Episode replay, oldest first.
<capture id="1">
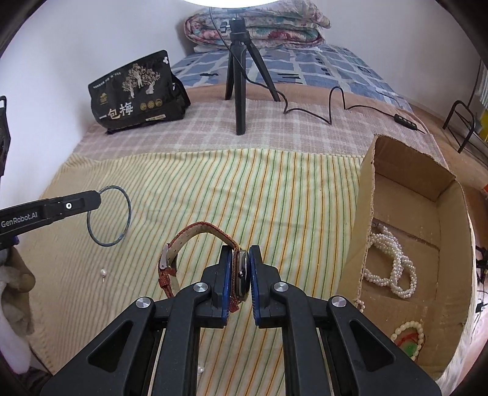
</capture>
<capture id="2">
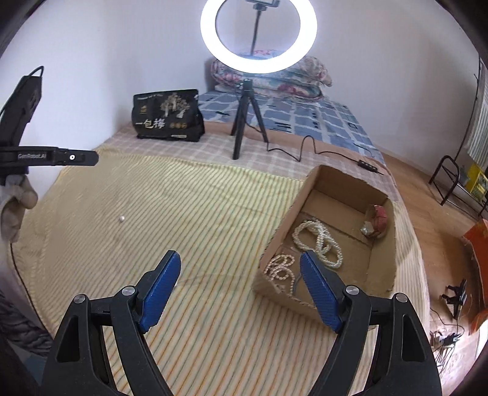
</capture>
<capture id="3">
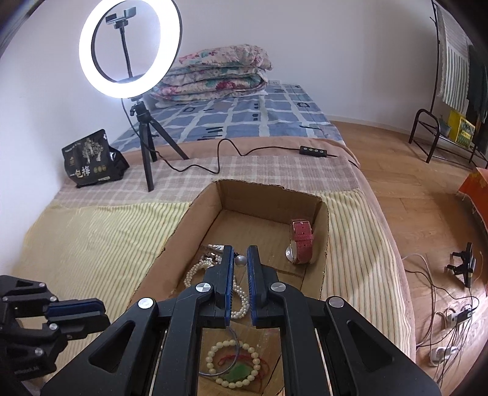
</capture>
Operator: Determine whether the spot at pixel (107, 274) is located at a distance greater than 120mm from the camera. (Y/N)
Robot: Y
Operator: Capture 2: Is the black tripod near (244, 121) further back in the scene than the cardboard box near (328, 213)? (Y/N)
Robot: Y
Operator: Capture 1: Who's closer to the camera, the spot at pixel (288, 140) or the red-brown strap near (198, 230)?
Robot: red-brown strap near (198, 230)
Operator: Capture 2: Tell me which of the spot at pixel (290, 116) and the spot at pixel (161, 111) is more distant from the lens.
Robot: spot at pixel (290, 116)
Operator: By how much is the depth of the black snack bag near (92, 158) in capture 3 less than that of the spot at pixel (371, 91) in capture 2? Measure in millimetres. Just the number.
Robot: 659
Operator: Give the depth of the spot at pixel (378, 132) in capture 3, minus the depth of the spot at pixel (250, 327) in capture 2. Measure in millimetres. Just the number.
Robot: 1028
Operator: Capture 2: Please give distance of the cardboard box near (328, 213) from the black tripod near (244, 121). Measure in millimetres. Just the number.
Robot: 286
